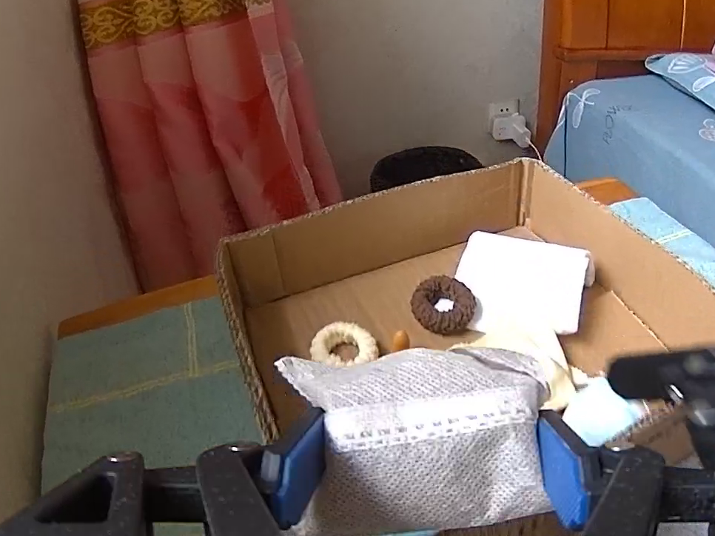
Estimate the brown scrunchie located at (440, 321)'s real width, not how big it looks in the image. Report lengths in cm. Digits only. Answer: 4.3
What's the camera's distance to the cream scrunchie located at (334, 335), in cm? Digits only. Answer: 34.5
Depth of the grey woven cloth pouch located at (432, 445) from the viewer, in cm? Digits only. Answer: 13.7
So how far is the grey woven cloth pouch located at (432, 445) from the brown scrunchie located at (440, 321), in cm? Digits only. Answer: 21.7
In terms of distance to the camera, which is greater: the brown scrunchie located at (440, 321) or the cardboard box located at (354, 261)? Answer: cardboard box
